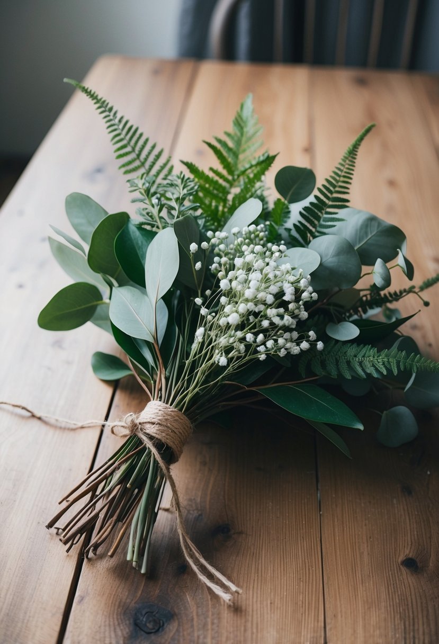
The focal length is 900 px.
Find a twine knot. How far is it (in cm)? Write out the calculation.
Pixel: (158, 426)
Opposite edges: (113, 425), (191, 432)
Apparent span = √((191 − 113)² + (432 − 425)²) = 78 px
Actual span ≈ 6.5 cm
Distance from the camera = focal length × actual span / apparent span = 900 × 6.5 / 78 = 75.0 cm
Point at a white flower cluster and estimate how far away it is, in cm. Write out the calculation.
Pixel: (253, 301)
Opposite edges: (245, 229), (260, 358)
Apparent span = √((260 − 245)² + (358 − 229)²) = 130 px
Actual span ≈ 10.7 cm
Distance from the camera = focal length × actual span / apparent span = 900 × 10.7 / 130 = 74.1 cm
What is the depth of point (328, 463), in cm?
80.0
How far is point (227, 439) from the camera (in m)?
0.815
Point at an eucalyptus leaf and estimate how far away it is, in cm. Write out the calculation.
Pixel: (312, 404)
Opposite edges: (257, 388), (362, 426)
Apparent span = √((362 − 257)² + (426 − 388)²) = 112 px
Actual span ≈ 9.3 cm
Distance from the camera = focal length × actual span / apparent span = 900 × 9.3 / 112 = 74.7 cm
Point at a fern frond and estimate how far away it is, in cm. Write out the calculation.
Pixel: (233, 169)
Opposite edges: (209, 226), (251, 95)
Apparent span = √((251 − 209)² + (226 − 95)²) = 138 px
Actual span ≈ 13.2 cm
Distance from the camera = focal length × actual span / apparent span = 900 × 13.2 / 138 = 86.1 cm
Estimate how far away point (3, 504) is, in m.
0.757
